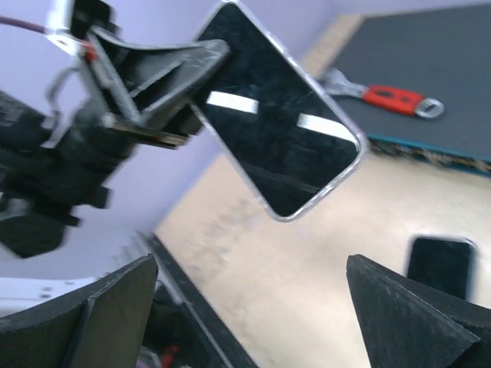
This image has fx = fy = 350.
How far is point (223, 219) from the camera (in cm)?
67.4
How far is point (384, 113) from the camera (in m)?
0.53
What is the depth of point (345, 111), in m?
0.58
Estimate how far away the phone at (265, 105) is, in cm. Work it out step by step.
Physical span ≈ 7.1 cm
Edges: (222, 143), (304, 72)
Span in the image = √((304 − 222)² + (143 − 72)²) = 108 px
Depth = focal length × physical span / span in the image = 350 × 7.1 / 108 = 23.0 cm
